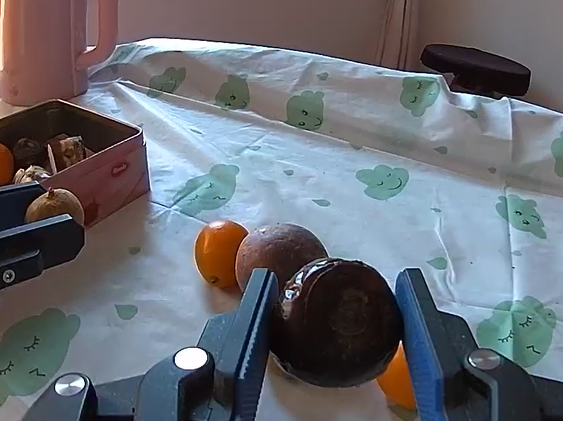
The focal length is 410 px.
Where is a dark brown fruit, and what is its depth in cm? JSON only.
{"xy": [281, 248], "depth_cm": 19.5}
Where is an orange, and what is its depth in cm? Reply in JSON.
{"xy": [218, 242], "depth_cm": 21.7}
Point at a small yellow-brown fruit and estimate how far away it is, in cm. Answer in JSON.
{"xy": [57, 203], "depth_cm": 13.6}
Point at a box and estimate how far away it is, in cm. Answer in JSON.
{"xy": [113, 175], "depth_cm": 26.0}
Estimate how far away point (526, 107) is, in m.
0.42
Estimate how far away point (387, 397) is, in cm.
16.9
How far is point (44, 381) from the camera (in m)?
0.14
